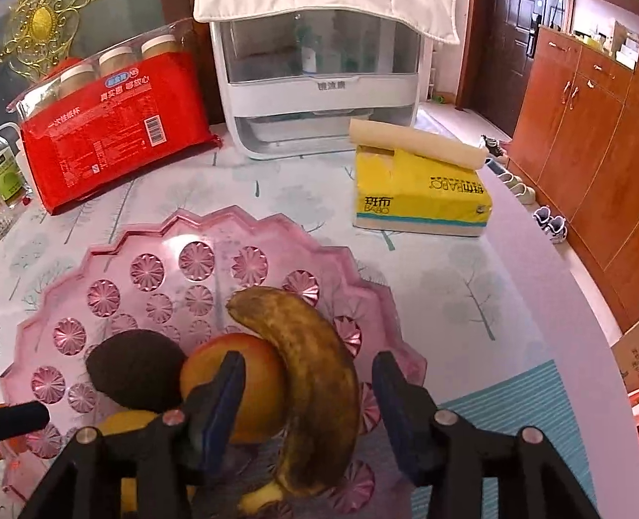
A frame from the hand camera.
the tray @ <71, 294> vs the banana @ <307, 374> nearer - The banana.
depth at the avocado @ <136, 374> - 149 millimeters.
line length the avocado @ <136, 374> to the surface at <225, 167> - 305 millimeters.
depth to the surface at <212, 291> - 219 millimeters.
the surface at <225, 167> camera depth - 386 millimeters.
line length the banana @ <307, 374> to the tray @ <71, 294> - 193 millimeters.
greater camera distance (the surface at <68, 208>, the surface at <205, 491>) - The surface at <68, 208>.
the surface at <110, 88> z-depth - 300 millimeters.
